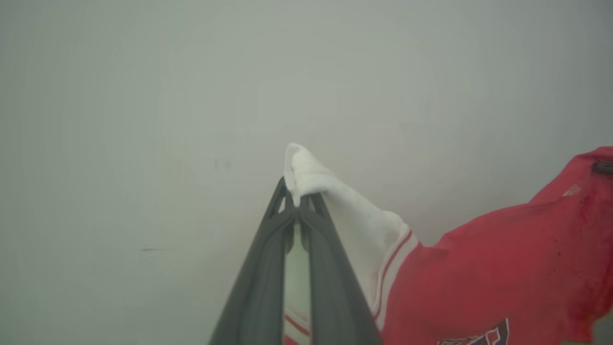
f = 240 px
Operator: Checking: how far is the point at (x=98, y=104) from my camera right now?
(1) 39.1 cm
(2) 15.8 cm
(3) 24.9 cm
Robot: 3
Operator: Check: the point at (x=60, y=22) nearer than 50 cm to camera?
(1) No
(2) Yes
Robot: 2
Operator: How far is the point at (x=299, y=84) from where the picture was taken?
(1) 14.3 cm
(2) 28.8 cm
Robot: 2
Operator: If you measured from the camera, would the point at (x=248, y=61) or the point at (x=473, y=17) be closer?
(1) the point at (x=473, y=17)
(2) the point at (x=248, y=61)
Robot: 2
Operator: From the camera, how far is the point at (x=175, y=213)?
(1) 19.3 cm
(2) 29.7 cm
(3) 12.5 cm
Robot: 2
Operator: what is distance between the point at (x=299, y=84) and the point at (x=98, y=104)
(1) 40.2 cm
(2) 22.8 cm
Robot: 2
Operator: does the camera sit more than 60 cm from the point at (x=167, y=280)
(1) No
(2) Yes
Robot: 1
